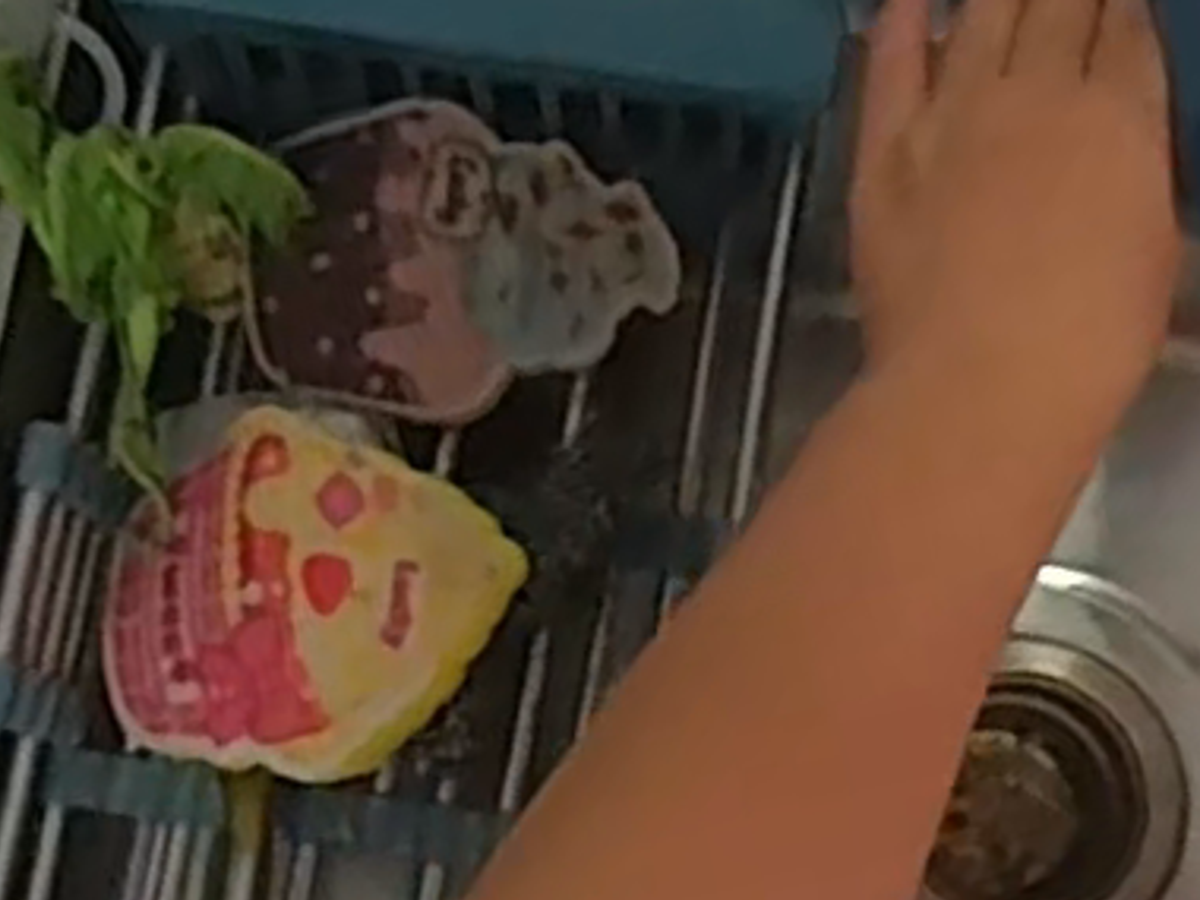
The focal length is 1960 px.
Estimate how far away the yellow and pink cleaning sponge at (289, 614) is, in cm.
51.7
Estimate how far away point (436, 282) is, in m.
0.555
